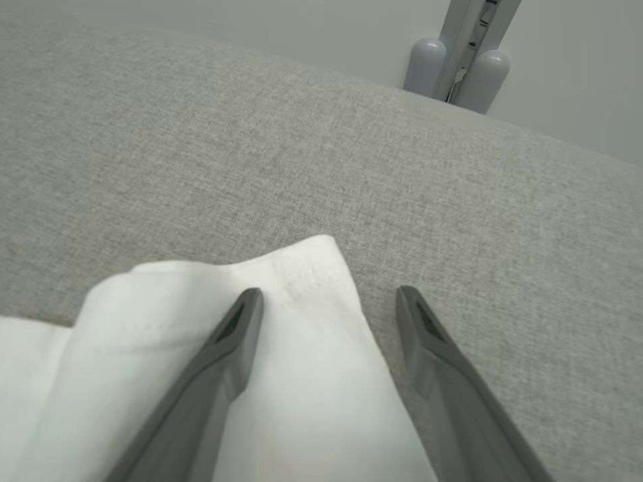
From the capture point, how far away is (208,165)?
0.147 metres

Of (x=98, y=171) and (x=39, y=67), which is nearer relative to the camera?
(x=98, y=171)

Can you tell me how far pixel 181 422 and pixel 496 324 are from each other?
4.35 inches

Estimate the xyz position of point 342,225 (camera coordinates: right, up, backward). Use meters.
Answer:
(0.009, 0.007, -0.138)

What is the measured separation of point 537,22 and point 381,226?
0.313 m

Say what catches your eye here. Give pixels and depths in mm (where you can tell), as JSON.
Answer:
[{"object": "grey post", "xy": [465, 61], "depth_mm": 357}, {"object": "white sleeve", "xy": [270, 375]}]

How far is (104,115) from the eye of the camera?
159 millimetres

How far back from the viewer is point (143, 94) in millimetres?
170

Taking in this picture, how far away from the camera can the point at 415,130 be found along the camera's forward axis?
16.8 centimetres

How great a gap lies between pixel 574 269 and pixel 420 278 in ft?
0.221

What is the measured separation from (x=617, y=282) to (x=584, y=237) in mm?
22

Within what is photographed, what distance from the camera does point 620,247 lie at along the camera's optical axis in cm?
14.2

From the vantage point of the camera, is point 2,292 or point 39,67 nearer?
point 2,292

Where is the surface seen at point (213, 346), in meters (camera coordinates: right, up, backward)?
(-0.026, -0.025, -0.078)

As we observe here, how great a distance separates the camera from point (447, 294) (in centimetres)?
12.7

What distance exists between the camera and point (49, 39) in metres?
0.194

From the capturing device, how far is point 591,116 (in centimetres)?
34.9

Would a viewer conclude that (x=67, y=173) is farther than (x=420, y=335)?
Yes
